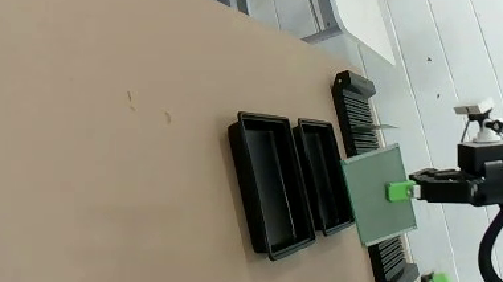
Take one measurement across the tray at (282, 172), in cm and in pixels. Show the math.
Actual size ≈ 18.8 cm
Edge pixels: (255, 115), (286, 254)
Size in the image = sqrt((286 - 255)^2 + (254 - 115)^2) = 142 px
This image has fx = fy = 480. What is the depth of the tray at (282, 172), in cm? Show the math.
Distance = focal length * actual size / size in the image = 480 * 18.8 / 142 = 63.5 cm
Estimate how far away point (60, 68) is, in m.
0.381
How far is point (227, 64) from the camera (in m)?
0.640
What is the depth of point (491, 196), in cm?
58.0
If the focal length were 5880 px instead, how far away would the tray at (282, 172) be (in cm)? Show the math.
Distance = focal length * actual size / size in the image = 5880 * 18.8 / 142 = 778.5 cm
